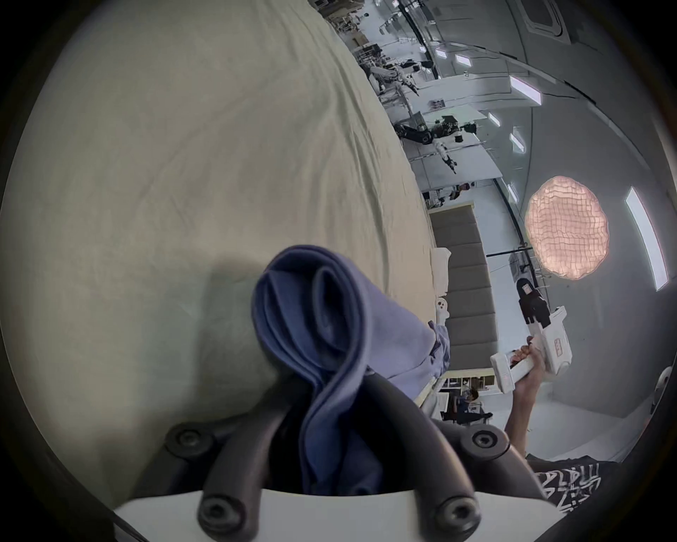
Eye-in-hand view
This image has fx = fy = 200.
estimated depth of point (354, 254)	181 mm
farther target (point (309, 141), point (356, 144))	Point (356, 144)
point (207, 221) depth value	68 mm
